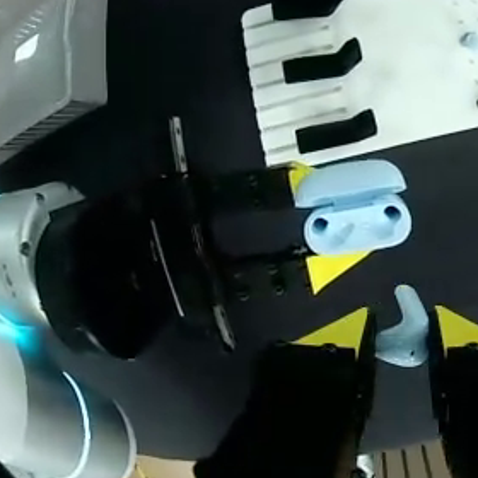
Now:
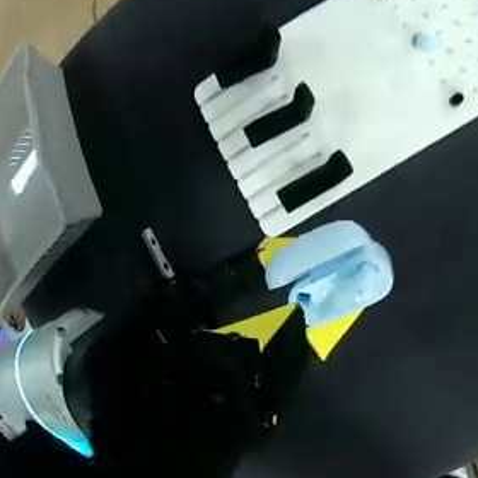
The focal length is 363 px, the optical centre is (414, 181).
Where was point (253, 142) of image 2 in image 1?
[287, 78]
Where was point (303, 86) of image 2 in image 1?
[354, 41]
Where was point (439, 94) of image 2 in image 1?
[470, 92]
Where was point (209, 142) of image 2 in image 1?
[241, 66]
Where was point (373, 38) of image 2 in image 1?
[427, 23]
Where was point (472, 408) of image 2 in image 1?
[407, 394]
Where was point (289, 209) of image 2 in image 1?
[302, 150]
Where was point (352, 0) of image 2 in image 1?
out of view
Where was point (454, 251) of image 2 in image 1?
[439, 238]
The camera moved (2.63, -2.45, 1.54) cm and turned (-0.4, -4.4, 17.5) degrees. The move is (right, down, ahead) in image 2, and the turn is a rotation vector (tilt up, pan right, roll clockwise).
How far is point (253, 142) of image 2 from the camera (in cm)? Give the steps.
Match in image 1: (287, 78)
Lens distortion: too large to triangulate
Depth by eye ≈ 26.5 cm
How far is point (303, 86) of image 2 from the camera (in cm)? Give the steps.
Match in image 1: (354, 41)
Lens distortion: too large to triangulate
Depth by eye ≈ 25.3 cm
